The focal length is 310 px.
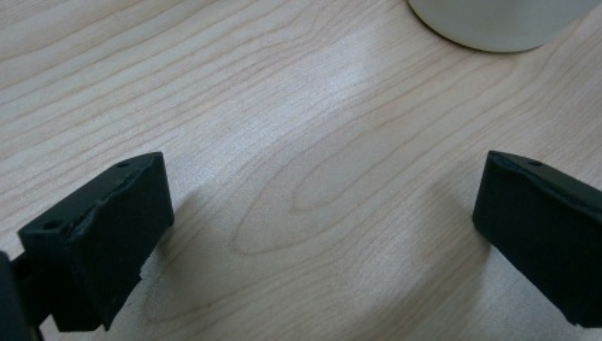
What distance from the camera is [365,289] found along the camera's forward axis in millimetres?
91

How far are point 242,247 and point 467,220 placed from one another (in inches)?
2.84

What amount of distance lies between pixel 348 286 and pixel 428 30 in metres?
0.107

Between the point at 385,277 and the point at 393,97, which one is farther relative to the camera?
the point at 393,97

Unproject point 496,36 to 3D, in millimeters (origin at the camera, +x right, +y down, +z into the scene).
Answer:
(74, -51, 115)

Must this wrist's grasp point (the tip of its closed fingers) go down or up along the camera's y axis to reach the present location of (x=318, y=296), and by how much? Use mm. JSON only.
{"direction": "down", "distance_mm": 35}

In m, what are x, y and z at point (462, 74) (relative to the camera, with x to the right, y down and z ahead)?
(0.063, -0.038, 0.120)

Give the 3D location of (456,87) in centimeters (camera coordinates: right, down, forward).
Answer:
(6.0, -3.2, 11.8)

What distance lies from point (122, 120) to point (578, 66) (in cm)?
17.7

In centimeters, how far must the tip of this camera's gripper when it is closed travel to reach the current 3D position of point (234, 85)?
4.9

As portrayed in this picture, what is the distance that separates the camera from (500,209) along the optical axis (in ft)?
0.249

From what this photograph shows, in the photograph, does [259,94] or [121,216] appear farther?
[259,94]

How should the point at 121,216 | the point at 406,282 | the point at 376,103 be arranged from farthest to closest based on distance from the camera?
the point at 376,103
the point at 406,282
the point at 121,216

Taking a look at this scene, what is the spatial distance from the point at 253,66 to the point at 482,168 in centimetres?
9.1

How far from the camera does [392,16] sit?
0.428 ft

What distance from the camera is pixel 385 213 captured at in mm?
99

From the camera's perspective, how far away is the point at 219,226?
3.81 inches

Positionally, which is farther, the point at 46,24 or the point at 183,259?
the point at 46,24

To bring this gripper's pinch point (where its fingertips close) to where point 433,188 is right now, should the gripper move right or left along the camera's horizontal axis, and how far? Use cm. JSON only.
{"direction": "right", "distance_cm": 3.4}

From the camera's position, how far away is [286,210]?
0.099m

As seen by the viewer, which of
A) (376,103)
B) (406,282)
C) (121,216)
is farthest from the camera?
(376,103)

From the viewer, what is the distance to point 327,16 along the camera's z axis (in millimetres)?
130

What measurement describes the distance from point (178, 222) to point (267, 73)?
0.208 feet

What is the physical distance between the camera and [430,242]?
0.314 feet

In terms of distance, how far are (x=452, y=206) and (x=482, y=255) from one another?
17 mm

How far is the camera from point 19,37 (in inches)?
4.82

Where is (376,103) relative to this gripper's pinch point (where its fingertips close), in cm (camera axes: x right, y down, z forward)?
(1.8, -2.7, 0.3)
